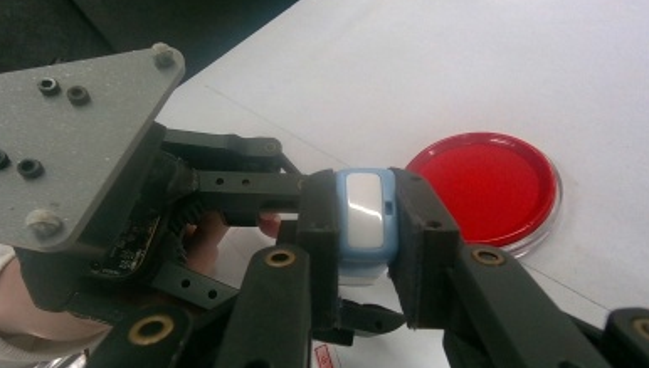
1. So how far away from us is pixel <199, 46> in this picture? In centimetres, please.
Approx. 110.5cm
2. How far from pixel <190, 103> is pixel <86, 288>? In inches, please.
Approx. 13.0in
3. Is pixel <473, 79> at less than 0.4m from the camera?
Yes
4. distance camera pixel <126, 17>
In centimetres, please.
Approx. 98.4cm
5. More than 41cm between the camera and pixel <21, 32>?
Yes
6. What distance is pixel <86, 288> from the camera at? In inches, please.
Approx. 4.7in
